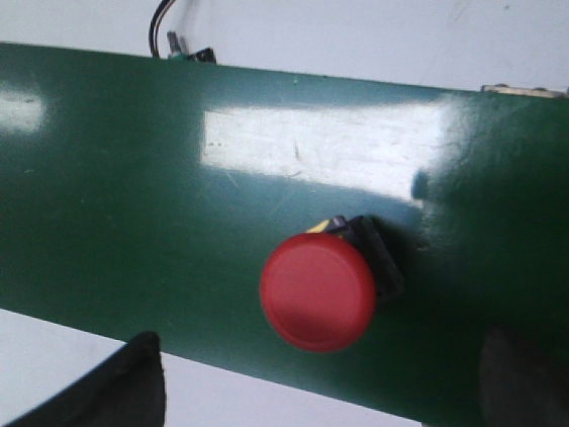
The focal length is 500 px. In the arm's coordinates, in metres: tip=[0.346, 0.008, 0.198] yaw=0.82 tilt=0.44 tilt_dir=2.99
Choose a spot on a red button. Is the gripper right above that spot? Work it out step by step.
Red button: pixel (317, 285)
Going straight down, the gripper lands at: (367, 330)
Offset right in the picture ≈ -0.016 m
Offset up in the picture ≈ 0.014 m
Picture right, in the arm's axes = (cos(yaw), sin(yaw)) = (cos(0.82), sin(0.82)) = (0.682, 0.731)
Picture up, in the arm's axes = (-sin(yaw), cos(yaw)) = (-0.731, 0.682)
Move = offset right × picture right + offset up × picture up = -0.016 × (0.682, 0.731) + 0.014 × (-0.731, 0.682) = (-0.021, -0.002) m
Target = tip + move = (0.346, 0.008) + (-0.021, -0.002) = (0.325, 0.006) m
Length of the move = √((-0.021)² + (-0.002)²) = 0.021 m
Lined up (within 0.02 m)? 0.021 ≥ 0.02, so no
